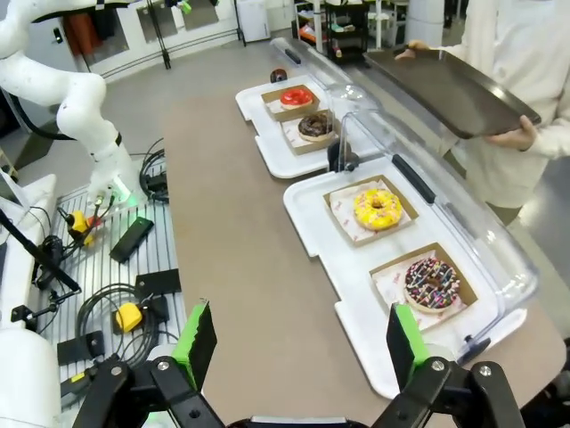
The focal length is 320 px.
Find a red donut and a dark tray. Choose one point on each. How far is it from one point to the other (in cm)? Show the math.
Red donut: at (294, 98), depth ≈ 88.6 cm
Dark tray: at (469, 102), depth ≈ 56.4 cm
Offset across the image ≈ 37.4 cm
Depth offset = 88.6 - 56.4 = 32.2 cm
Total distance = √(offset across the image² + depth offset²) = √(37.4² + 32.2²) = 49.4 cm
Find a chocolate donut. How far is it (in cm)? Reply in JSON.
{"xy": [432, 281], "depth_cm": 48.4}
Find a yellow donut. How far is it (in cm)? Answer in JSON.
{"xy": [377, 207], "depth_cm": 61.6}
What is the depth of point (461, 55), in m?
0.717
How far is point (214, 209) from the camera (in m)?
0.686
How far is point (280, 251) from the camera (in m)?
0.597
